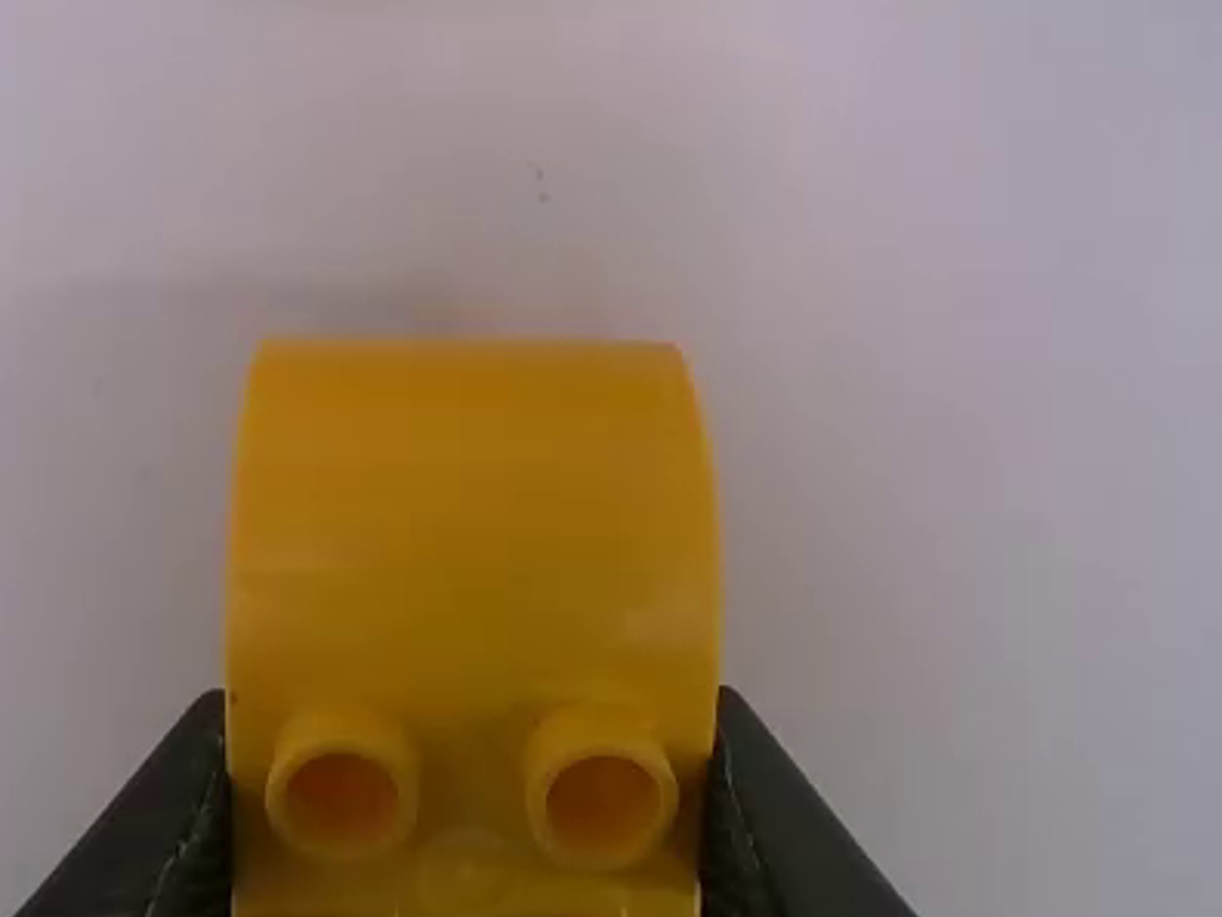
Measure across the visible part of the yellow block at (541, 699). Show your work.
Real size ≈ 3.1 cm
Opposite edges: (229, 699), (714, 699)
Size in pixels = 714 - 229 = 485 px
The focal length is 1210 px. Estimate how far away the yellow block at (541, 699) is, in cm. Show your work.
Depth = focal length * real size / size in pixels = 1210 * 3.1 / 485 = 7.7 cm
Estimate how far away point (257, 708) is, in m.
0.08
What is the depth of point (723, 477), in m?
0.11
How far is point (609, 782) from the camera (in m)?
0.08
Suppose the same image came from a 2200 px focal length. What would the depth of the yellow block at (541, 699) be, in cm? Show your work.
Depth = focal length * real size / size in pixels = 2200 * 3.1 / 485 = 14.1 cm
